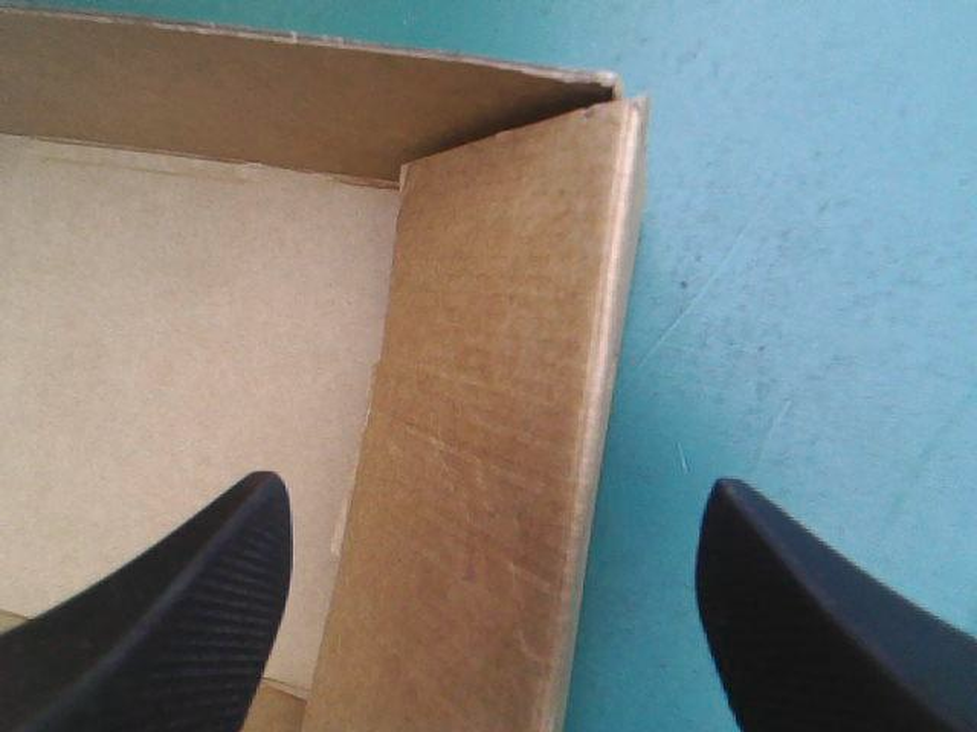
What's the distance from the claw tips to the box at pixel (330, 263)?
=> 0.162 metres
